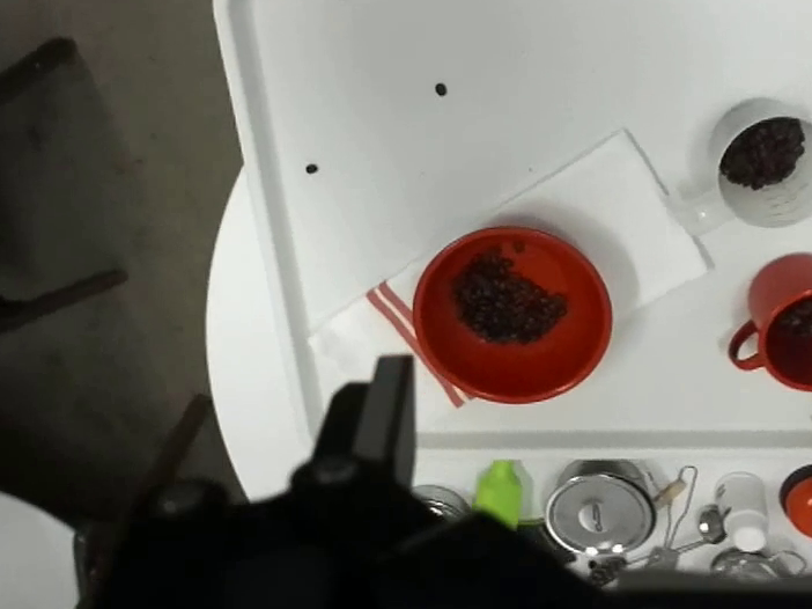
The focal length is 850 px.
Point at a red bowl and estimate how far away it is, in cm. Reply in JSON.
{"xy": [533, 366], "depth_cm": 75.3}
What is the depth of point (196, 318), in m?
1.73
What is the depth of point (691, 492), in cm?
82.5
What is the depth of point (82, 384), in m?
1.83
